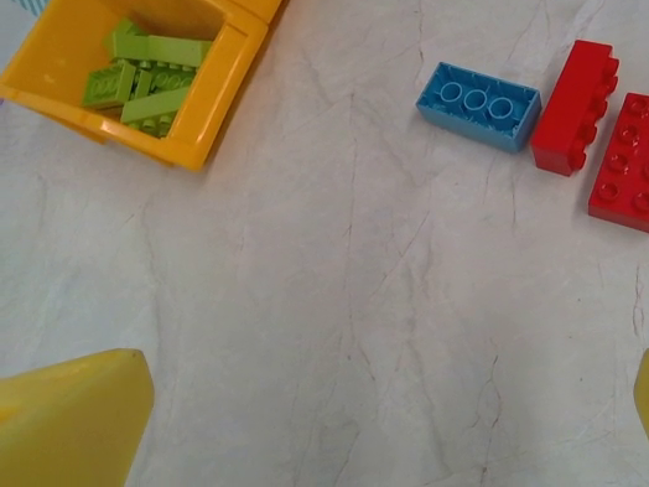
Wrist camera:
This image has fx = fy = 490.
Query: Would the fingertips undershoot the level of the blue brick at (478, 105) were the gripper moved 10 cm forward along its axis? Answer yes or no.
Result: Yes
Query: With a reach of 8 cm from the fingertips, would the gripper be able to touch the wider red brick at (642, 160) without moving the arm? Answer yes or no.
Result: No
Query: If we want the gripper farther from the blue brick at (478, 105), do we nudge it right or left?
Result: left
